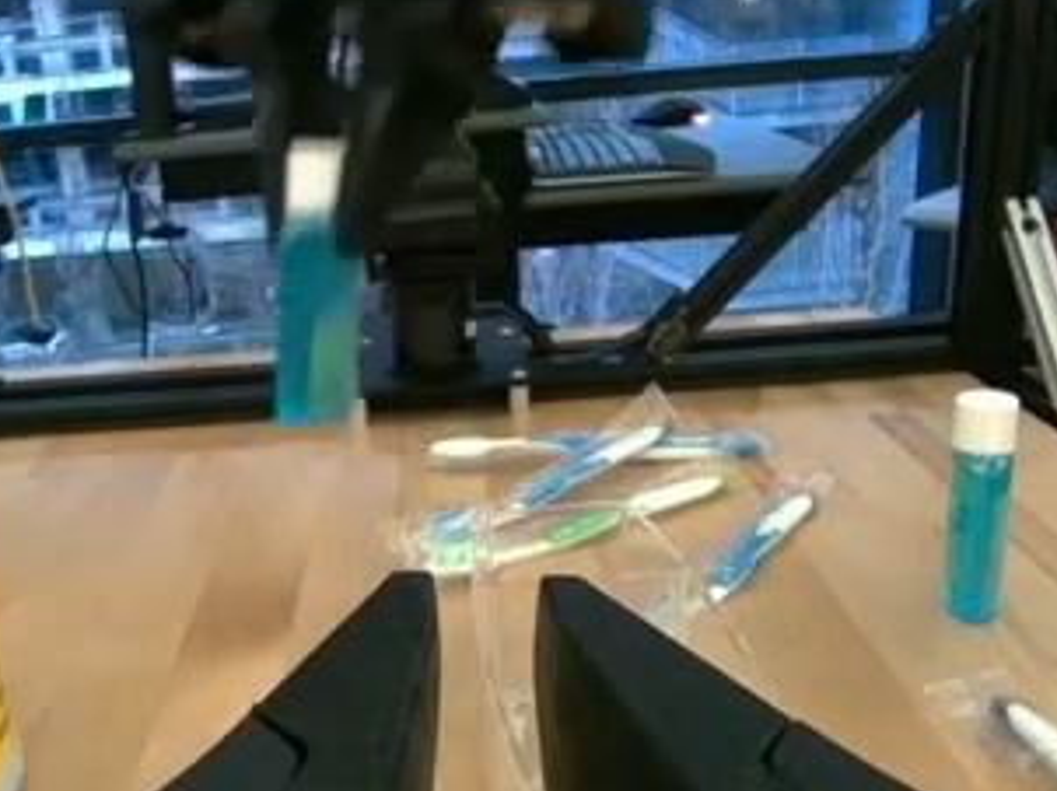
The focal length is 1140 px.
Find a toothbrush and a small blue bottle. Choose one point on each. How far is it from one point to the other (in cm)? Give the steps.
Toothbrush: at (733, 572), depth ≈ 50.7 cm
Small blue bottle: at (988, 414), depth ≈ 43.6 cm
Offset in the image plane ≈ 10.4 cm
Depth offset = 50.7 − 43.6 = 7.1 cm
Total distance = √(offset in the image plane² + depth offset²) = √(10.4² + 7.1²) = 12.6 cm
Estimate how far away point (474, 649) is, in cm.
47.0
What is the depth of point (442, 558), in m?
0.552
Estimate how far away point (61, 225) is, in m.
3.392
